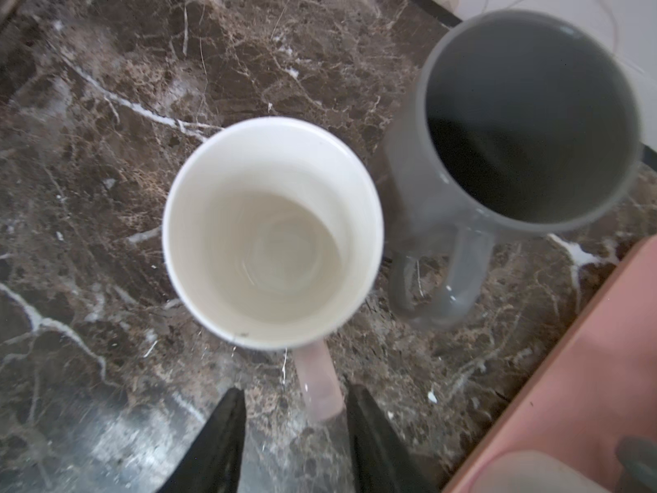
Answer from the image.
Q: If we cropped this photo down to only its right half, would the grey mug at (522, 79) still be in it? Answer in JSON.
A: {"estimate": "yes"}
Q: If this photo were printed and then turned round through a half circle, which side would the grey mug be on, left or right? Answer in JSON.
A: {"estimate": "left"}
